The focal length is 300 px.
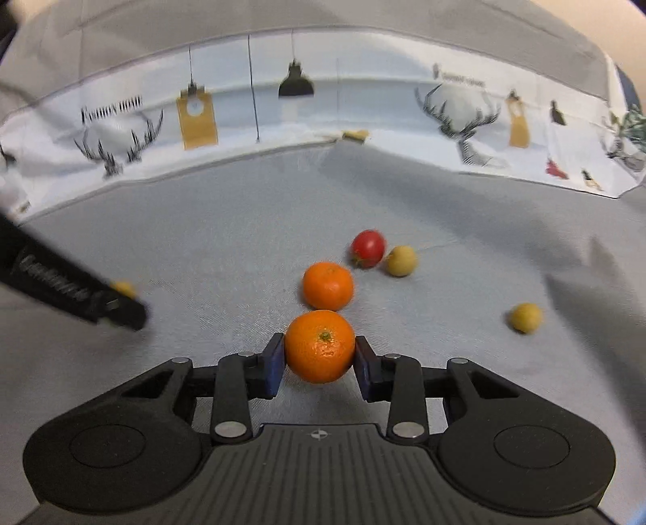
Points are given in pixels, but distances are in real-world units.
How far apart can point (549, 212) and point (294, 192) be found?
283 millimetres

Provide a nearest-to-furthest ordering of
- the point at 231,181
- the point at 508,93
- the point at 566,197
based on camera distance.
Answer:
the point at 231,181 < the point at 566,197 < the point at 508,93

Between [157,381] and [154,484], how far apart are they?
0.046m

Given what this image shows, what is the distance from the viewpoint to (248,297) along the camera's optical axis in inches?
8.94

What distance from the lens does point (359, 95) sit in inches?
17.31

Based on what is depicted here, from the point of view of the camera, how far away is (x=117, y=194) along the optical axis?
0.346 metres

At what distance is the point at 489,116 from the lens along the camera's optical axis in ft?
1.524

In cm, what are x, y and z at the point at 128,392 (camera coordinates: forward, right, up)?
(6.7, -5.4, -3.4)

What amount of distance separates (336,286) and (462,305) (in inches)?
4.15

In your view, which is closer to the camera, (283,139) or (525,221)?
(525,221)

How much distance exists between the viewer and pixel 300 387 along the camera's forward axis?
0.174 metres

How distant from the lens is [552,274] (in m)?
0.233

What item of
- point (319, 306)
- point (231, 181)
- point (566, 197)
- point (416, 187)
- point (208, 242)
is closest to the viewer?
point (319, 306)

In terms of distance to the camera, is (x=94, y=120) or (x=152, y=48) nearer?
(x=152, y=48)

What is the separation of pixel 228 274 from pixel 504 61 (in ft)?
2.160

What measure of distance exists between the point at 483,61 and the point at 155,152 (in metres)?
0.636

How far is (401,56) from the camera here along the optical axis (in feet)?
1.316

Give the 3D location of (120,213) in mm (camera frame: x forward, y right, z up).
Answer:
(312, -250, 72)

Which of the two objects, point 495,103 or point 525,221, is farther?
point 495,103

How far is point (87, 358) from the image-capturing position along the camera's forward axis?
0.560 ft

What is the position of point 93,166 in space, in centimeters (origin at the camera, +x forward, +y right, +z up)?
(41.4, -41.8, 19.2)

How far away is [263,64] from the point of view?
392 mm

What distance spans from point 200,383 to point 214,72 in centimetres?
48.4
